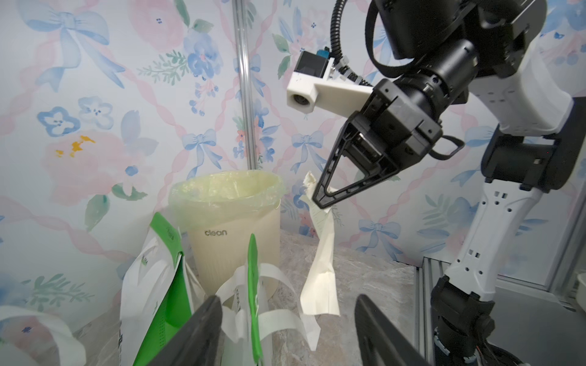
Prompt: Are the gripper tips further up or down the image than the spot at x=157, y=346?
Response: In the image, the gripper tips appear further up.

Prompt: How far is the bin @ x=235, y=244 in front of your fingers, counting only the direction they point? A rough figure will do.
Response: The forward offset of the bin @ x=235, y=244 from the gripper's fingertips along the gripper's pointing direction is 0.29 metres.

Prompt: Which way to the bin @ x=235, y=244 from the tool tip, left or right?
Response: To center on the bin @ x=235, y=244, the arm must translate left.

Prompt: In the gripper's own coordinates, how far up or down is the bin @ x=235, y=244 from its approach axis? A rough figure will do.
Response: The TCP, moving up or down in the end effector's frame to center on the bin @ x=235, y=244, needs to go 0.22 metres down.

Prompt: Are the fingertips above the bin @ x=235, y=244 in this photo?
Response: No.

